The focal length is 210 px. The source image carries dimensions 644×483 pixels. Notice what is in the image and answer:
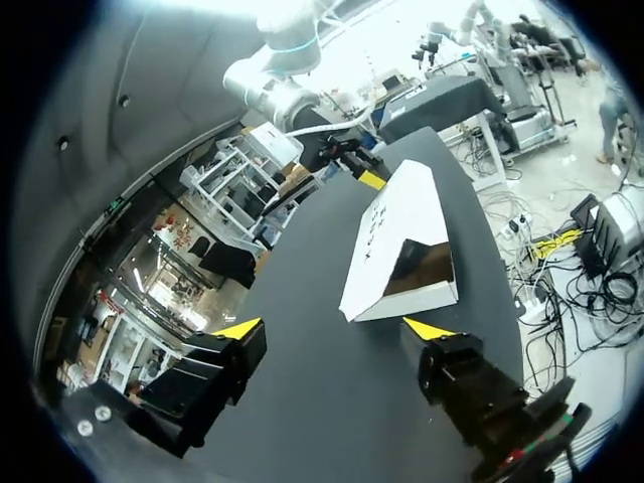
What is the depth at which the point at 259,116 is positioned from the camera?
382.1 centimetres

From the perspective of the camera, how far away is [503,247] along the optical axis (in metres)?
0.871

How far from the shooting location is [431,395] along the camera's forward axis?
2.71 inches

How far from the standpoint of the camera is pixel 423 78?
271.0 centimetres

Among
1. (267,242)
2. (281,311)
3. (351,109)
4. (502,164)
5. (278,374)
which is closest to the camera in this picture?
(278,374)

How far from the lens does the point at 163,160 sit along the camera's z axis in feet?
7.582

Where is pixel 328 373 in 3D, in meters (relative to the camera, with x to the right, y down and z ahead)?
(-0.004, 0.174, 0.259)

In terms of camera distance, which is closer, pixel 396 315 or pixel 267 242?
pixel 396 315

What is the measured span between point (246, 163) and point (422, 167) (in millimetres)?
3504

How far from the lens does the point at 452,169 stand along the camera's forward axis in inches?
14.37

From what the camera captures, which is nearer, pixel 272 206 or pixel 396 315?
pixel 396 315

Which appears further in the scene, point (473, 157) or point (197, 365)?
point (473, 157)

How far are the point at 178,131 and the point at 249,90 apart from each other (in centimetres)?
361.1

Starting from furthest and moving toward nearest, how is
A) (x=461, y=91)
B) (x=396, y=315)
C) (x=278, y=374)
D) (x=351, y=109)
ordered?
(x=351, y=109)
(x=461, y=91)
(x=278, y=374)
(x=396, y=315)

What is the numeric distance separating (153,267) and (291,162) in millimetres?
3561

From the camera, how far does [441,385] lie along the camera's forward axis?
2.49 inches

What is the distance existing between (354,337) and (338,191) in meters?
0.572

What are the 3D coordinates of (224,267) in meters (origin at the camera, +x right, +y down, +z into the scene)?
(-0.967, 0.167, 1.757)

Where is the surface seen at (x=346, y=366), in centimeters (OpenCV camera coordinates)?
(2.0, 15.6, 24.9)

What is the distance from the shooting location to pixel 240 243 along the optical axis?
10.380ft

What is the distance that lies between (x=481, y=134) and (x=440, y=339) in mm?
2184

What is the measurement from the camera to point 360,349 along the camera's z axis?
10.05 inches

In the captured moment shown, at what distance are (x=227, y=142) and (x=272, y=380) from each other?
380.2 centimetres
